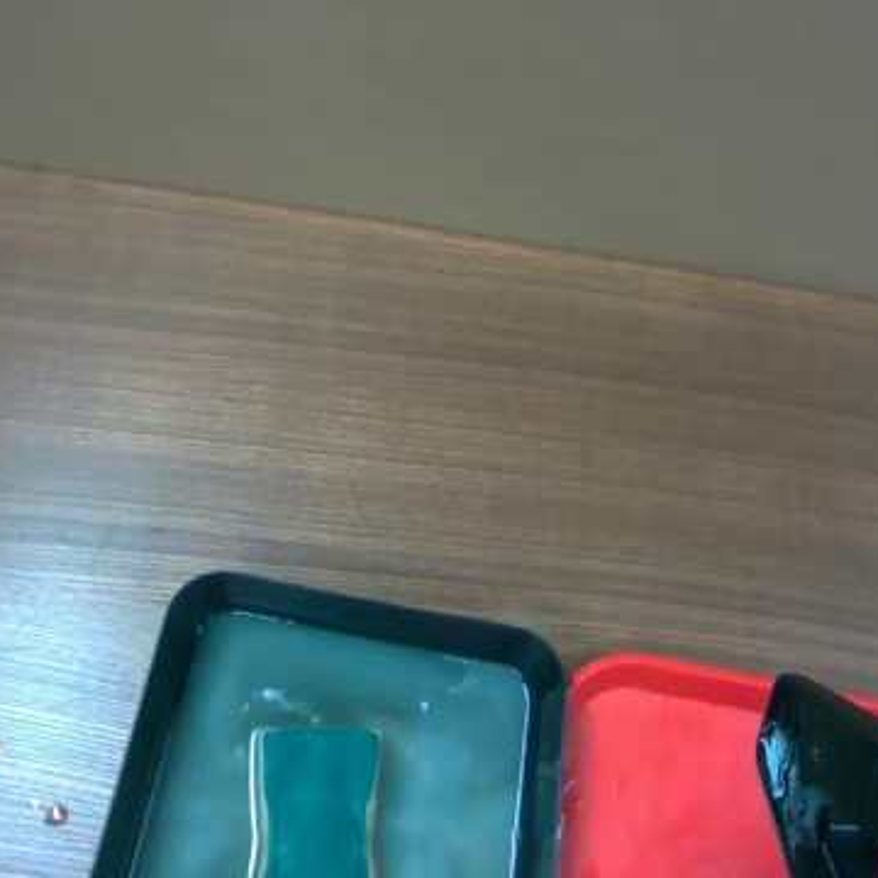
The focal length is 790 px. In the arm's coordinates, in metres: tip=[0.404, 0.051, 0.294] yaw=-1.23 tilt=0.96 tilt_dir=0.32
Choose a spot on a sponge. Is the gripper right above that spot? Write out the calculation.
Sponge: pixel (325, 793)
Where the gripper would land: (344, 831)
Error right in the image ≈ -0.009 m
Error up in the image ≈ 0.015 m
Image right, in the arm's axes = (cos(yaw), sin(yaw)) = (cos(-1.23), sin(-1.23)) = (0.334, -0.942)
Image up, in the arm's axes = (-sin(yaw), cos(yaw)) = (0.942, 0.334)
Move = error right × image right + error up × image up = -0.009 × (0.334, -0.942) + 0.015 × (0.942, 0.334) = (0.011, 0.013) m
Goal = tip + move = (0.404, 0.051) + (0.011, 0.013) = (0.415, 0.064) m
Length of the move = √(0.011² + 0.013²) = 0.017 m
Lined up (within 0.02 m)? 0.017 < 0.02, so yes
